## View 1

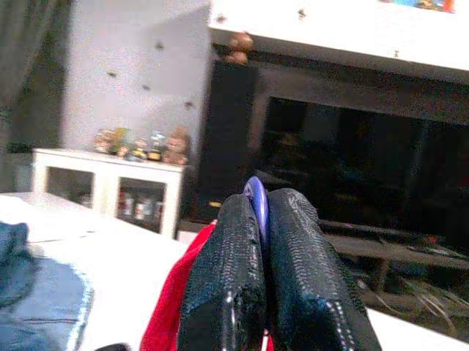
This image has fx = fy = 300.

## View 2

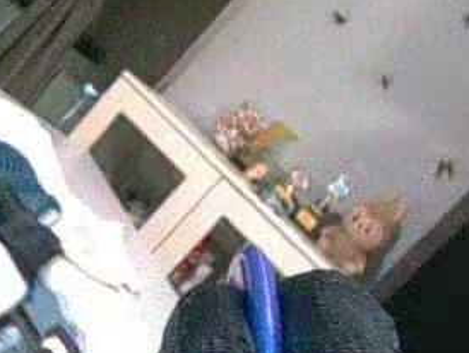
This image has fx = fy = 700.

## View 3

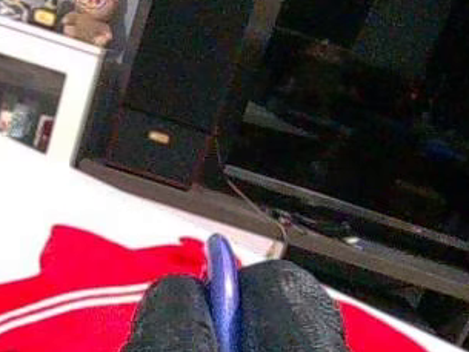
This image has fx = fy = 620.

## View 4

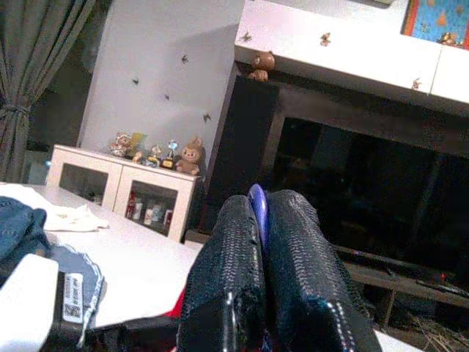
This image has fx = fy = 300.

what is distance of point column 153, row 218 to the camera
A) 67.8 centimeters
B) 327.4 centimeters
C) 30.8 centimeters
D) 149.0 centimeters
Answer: D)
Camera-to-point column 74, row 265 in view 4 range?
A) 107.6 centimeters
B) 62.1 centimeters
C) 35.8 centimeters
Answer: B)
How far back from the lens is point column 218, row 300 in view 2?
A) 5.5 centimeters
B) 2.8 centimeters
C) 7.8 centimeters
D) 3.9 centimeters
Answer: C)
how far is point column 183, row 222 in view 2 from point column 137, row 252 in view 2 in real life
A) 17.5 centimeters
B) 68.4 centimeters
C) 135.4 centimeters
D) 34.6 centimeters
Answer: D)
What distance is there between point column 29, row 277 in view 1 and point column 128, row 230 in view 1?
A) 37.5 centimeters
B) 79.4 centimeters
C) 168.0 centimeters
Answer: A)
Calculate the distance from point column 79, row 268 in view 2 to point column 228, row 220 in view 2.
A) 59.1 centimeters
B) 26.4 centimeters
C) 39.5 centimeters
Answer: A)
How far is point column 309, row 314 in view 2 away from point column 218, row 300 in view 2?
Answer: 1.0 centimeters
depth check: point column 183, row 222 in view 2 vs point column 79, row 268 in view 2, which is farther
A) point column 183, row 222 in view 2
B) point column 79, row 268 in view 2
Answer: A)
